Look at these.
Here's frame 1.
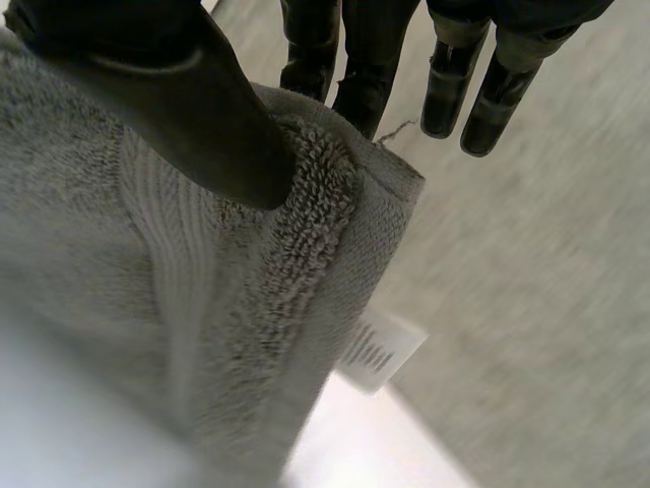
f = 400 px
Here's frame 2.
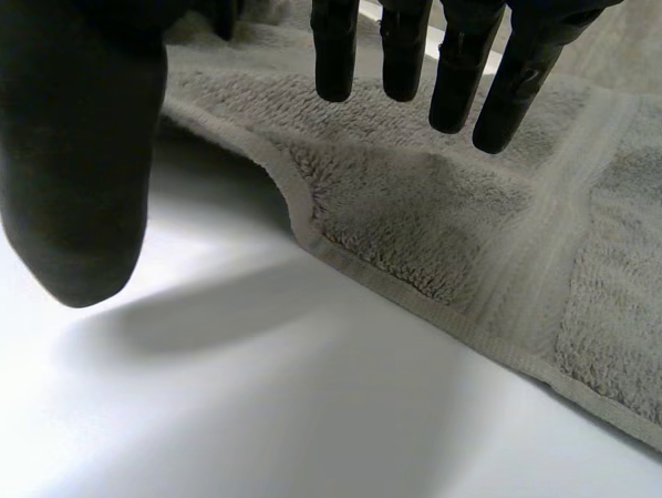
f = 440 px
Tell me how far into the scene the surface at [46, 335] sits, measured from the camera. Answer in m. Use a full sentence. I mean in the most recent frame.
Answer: Measured from the camera, the surface at [46, 335] is 0.127 m away.
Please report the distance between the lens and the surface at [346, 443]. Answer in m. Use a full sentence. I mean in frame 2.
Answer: The z-distance from the camera to the surface at [346, 443] is 0.120 m.
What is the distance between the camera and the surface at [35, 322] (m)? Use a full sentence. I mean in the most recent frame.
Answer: Looking through the camera, the surface at [35, 322] is about 0.129 m away.
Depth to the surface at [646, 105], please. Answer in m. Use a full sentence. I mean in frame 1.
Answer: Along the camera's viewing axis, the surface at [646, 105] is 0.555 m out.
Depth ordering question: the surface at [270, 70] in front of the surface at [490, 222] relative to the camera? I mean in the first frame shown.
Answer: No.
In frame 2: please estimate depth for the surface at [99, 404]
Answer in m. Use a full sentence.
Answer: The estimated depth of the surface at [99, 404] from the camera is 0.117 m.
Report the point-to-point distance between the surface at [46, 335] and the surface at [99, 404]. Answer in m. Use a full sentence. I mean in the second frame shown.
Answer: The vector from the surface at [46, 335] to the surface at [99, 404] has a length of 0.029 m.
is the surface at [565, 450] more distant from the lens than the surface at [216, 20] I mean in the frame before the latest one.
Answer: No.
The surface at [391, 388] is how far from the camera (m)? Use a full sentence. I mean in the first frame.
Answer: Along the camera's viewing axis, the surface at [391, 388] is 0.698 m out.
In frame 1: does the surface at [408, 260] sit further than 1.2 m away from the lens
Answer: No.
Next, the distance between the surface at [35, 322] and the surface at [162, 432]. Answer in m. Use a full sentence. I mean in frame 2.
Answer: The Euclidean distance from the surface at [35, 322] to the surface at [162, 432] measures 0.054 m.
